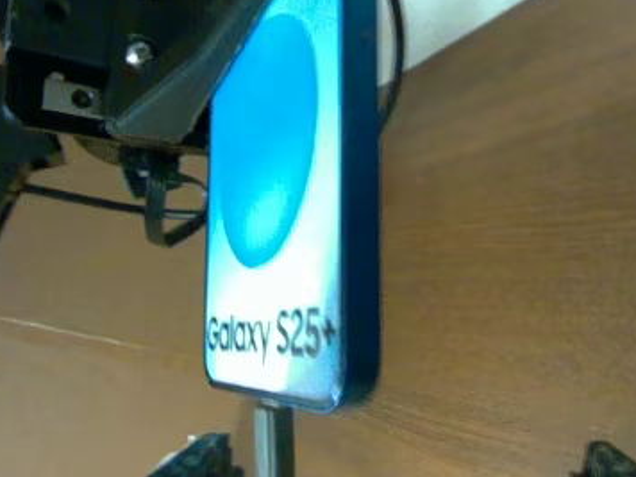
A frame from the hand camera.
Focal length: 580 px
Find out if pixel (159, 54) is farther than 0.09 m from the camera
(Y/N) Y.
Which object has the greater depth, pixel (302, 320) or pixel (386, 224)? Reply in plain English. Pixel (386, 224) is the more distant one.
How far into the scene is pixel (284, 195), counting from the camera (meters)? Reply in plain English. Roughly 0.117 m.
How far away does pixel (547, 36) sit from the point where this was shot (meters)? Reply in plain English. Estimated at 0.492 m.
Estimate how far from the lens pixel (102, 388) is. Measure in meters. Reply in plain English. 0.865 m or so.
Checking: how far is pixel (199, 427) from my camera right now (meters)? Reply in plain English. It's roughly 0.899 m from the lens.
